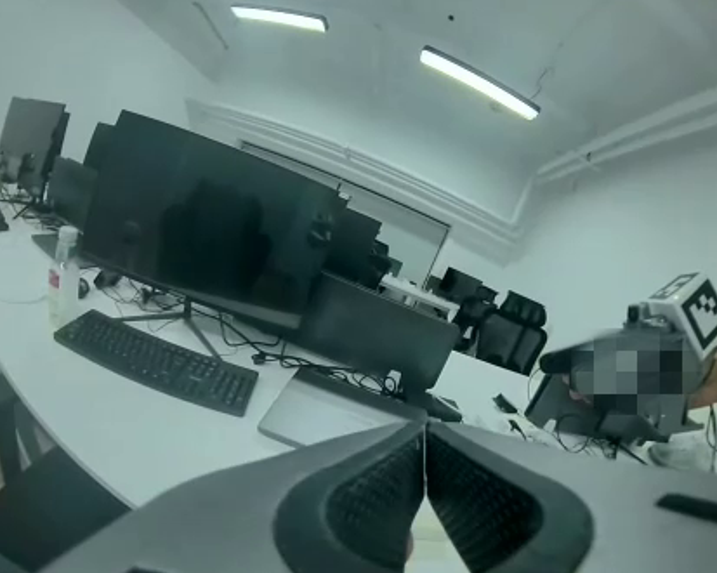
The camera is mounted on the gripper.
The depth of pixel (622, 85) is 122.8 cm.
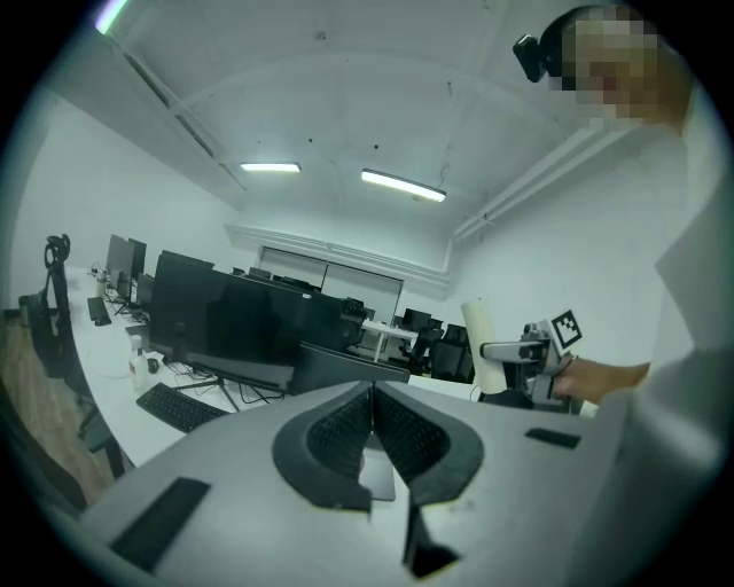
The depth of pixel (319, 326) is 84.5 cm.
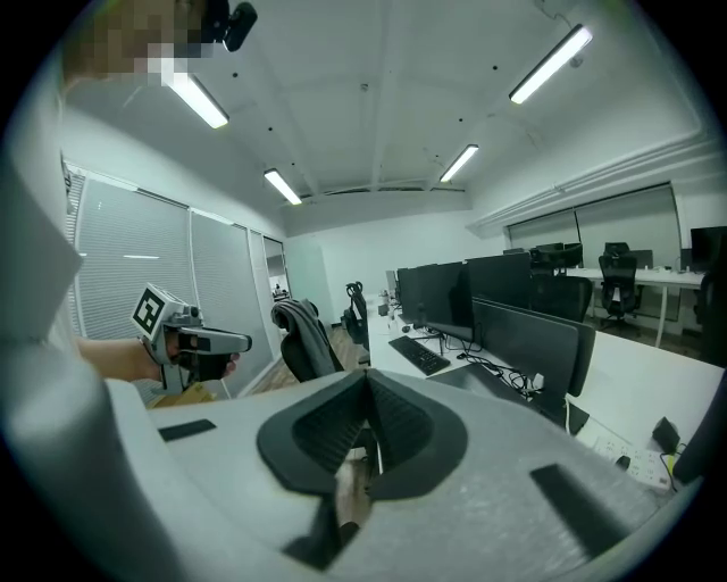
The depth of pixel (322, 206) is 423.1 cm.
